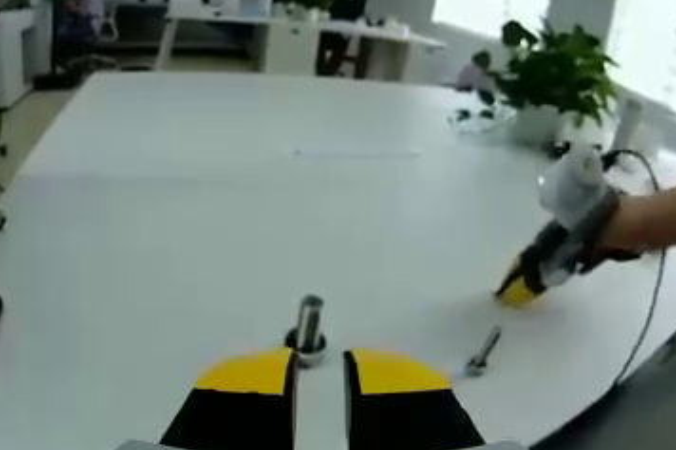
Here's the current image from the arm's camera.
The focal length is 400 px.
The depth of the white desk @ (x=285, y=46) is 3173 millimeters.
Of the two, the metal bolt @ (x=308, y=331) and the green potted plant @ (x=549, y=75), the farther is the green potted plant.
